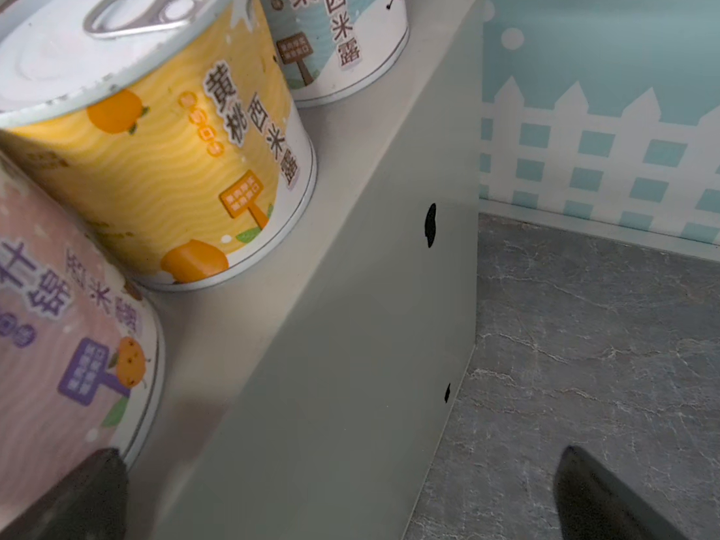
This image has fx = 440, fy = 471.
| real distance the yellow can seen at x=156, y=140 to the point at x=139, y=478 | 0.071 m |
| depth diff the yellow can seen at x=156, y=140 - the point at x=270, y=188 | -0.025 m |
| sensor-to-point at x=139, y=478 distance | 0.102 m |
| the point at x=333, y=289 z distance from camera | 0.135 m |
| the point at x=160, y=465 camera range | 0.102 m |
